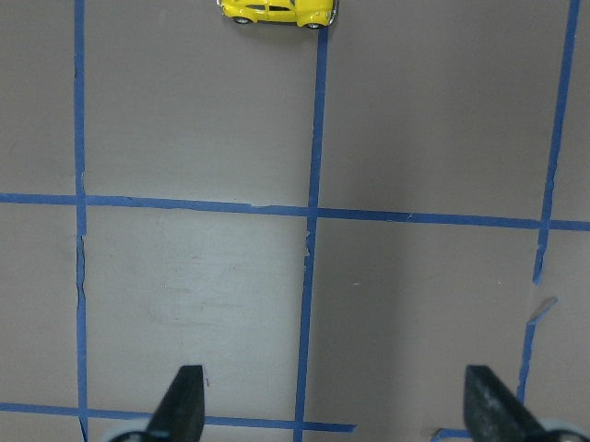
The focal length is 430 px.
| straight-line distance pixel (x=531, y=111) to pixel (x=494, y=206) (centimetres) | 10.0 |
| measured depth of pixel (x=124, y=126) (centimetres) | 43.0 |
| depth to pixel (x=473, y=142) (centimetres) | 43.0 |
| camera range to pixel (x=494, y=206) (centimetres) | 43.9 |
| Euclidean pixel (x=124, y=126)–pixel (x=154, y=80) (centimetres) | 5.5 |
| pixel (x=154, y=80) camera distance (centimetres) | 42.3 |
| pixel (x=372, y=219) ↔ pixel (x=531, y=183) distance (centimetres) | 16.5 |
